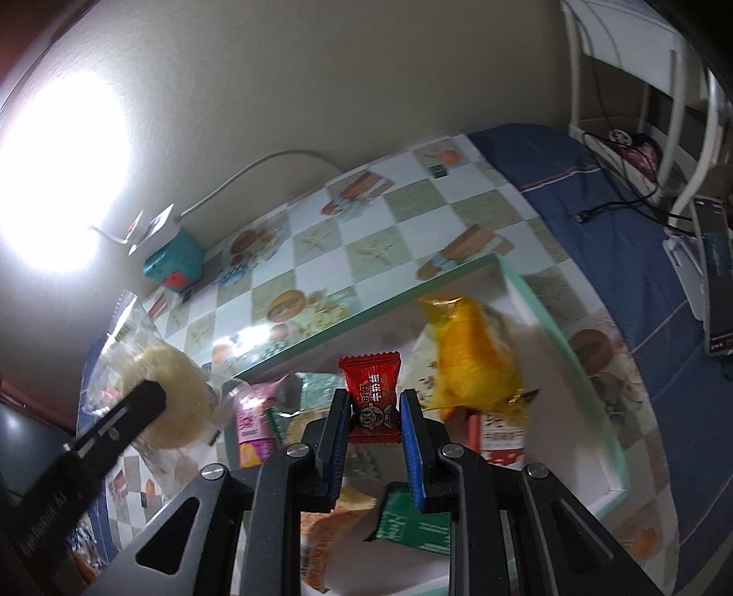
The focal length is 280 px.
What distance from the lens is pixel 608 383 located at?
170 mm

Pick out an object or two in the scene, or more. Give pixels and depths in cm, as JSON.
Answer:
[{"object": "box", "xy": [540, 312], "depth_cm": 19.3}, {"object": "candy", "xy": [371, 389], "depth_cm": 12.2}]

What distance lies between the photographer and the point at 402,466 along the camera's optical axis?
19.7 cm

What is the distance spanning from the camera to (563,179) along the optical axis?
0.27 meters

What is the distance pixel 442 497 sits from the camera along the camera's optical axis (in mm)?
64

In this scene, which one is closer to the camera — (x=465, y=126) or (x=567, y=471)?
(x=567, y=471)

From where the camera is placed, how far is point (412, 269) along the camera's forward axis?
0.909 ft

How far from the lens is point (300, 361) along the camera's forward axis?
25.5 centimetres

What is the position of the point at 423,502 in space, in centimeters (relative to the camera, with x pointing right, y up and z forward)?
(1.4, -4.8, 6.4)

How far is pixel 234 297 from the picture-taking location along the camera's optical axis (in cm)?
35.0

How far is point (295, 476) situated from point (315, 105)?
1.346ft

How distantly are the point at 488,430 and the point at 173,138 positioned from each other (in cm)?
49.3

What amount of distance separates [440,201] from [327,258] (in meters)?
0.15

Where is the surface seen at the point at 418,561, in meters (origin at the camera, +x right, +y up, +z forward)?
(0.036, -0.183, 0.157)

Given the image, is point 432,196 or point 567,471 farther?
point 432,196

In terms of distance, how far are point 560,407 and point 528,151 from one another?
1.168 feet

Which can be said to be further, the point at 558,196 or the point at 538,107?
the point at 538,107

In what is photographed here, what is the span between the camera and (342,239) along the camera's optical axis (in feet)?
1.08
